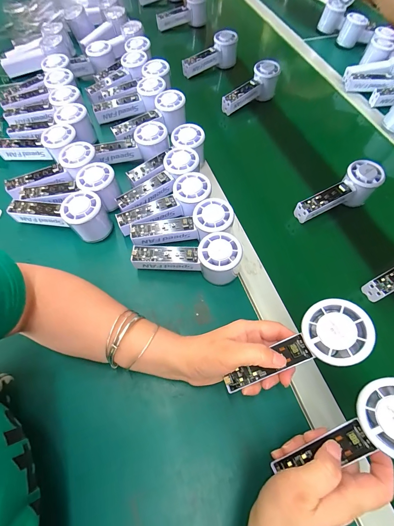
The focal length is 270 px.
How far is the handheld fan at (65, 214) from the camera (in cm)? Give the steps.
Edge pixels: (11, 202), (111, 231)
Physical size ≈ 15.8 cm
Size in pixels = √((111 − 11)² + (231 − 202)²) = 104 px
Depth = focal length × physical size ÷ size in pixels = 270 × 15.8 ÷ 104 = 41.0 cm
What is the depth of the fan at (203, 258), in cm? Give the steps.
Edge pixels: (133, 246), (239, 268)
Physical size ≈ 15.2 cm
Size in pixels = √((239 − 133)² + (268 − 246)²) = 108 px
Depth = focal length × physical size ÷ size in pixels = 270 × 15.2 ÷ 108 = 38.0 cm
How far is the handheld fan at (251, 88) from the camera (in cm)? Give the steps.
Edge pixels: (227, 116), (279, 64)
Physical size ≈ 15.9 cm
Size in pixels = √((279 − 227)² + (116 − 64)²) = 74 px
Depth = focal length × physical size ÷ size in pixels = 270 × 15.9 ÷ 74 = 58.0 cm
